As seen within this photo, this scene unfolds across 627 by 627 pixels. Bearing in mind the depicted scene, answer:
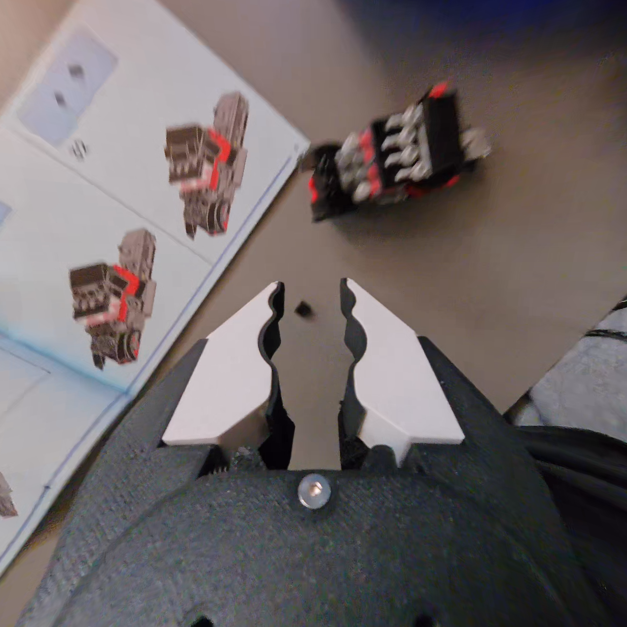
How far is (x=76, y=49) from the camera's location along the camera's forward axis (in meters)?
0.133

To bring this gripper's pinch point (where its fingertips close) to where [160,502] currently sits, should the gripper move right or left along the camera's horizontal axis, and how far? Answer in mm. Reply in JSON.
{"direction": "left", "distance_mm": 29}

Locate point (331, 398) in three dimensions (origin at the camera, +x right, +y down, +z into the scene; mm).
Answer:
(14, 64, 198)

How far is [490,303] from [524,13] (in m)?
0.200

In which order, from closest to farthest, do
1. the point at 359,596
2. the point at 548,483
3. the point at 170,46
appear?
the point at 359,596, the point at 170,46, the point at 548,483

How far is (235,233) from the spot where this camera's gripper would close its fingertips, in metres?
0.060

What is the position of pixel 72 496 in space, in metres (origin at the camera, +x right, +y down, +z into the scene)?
(-0.154, 0.117, 0.168)

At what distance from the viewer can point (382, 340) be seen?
3.65 inches

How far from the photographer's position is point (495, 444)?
0.062m

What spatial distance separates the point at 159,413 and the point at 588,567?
10.85 inches

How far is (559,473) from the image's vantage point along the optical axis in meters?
0.202

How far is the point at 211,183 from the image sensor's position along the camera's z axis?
0.156m

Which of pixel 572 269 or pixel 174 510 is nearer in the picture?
pixel 174 510

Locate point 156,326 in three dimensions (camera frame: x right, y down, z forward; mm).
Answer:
(-97, 8, 162)

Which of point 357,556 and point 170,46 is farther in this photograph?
point 170,46

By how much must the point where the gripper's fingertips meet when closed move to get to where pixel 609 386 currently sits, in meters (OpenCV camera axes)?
(0.238, 0.075, 0.059)

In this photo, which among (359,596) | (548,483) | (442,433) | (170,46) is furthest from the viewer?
(548,483)

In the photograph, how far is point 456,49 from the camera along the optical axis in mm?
174

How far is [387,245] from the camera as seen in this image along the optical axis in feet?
0.615

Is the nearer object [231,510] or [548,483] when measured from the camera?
[231,510]

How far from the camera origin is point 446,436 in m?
0.063

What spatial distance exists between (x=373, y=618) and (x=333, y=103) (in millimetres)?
215

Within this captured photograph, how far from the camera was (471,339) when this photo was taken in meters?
0.216

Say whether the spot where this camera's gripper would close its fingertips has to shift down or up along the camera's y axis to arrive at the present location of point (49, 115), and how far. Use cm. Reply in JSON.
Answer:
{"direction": "up", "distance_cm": 8.5}

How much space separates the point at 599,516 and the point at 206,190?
0.334m

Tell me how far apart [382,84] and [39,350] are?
26.1 centimetres
